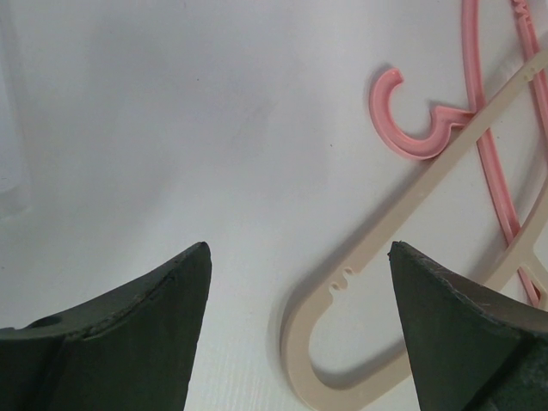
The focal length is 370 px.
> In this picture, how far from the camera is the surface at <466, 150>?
30.8 centimetres.
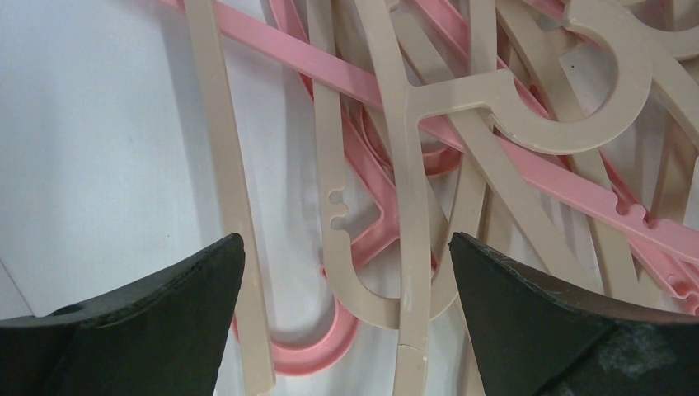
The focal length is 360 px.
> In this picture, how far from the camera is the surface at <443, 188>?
22.6 centimetres.
